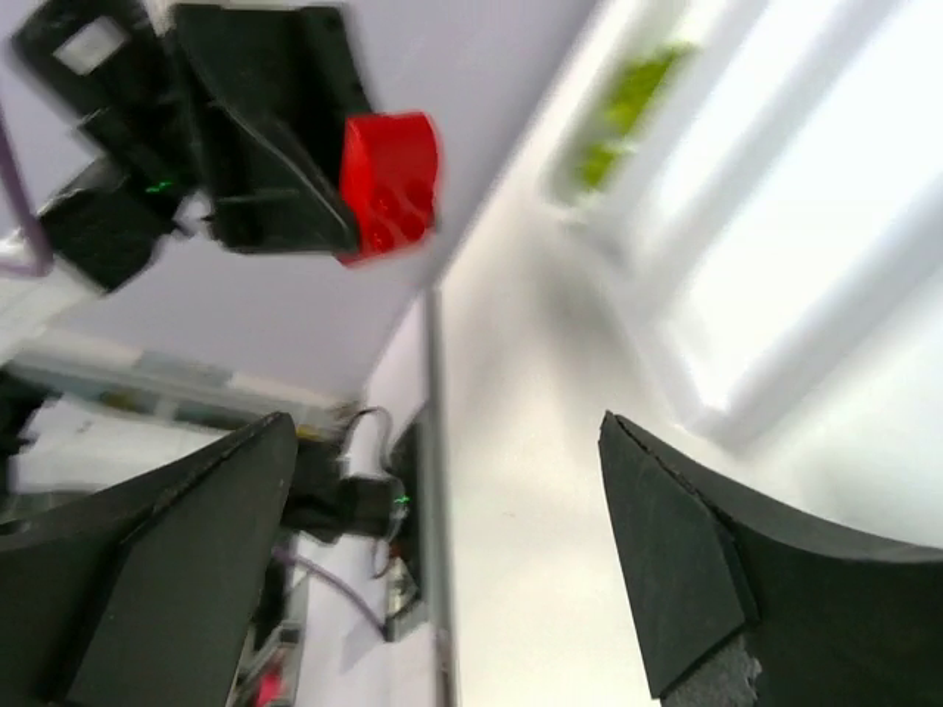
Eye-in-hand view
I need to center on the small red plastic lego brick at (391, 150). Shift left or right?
Left.
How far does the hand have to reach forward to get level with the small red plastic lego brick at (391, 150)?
Around 11.8 cm.
